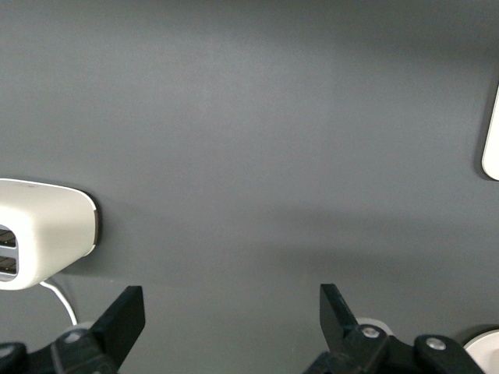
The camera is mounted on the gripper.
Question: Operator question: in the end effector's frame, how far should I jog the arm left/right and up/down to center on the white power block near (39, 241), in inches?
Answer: Left 11.7 inches, then down 1.4 inches.

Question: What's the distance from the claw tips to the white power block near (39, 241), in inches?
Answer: 15.7 inches.

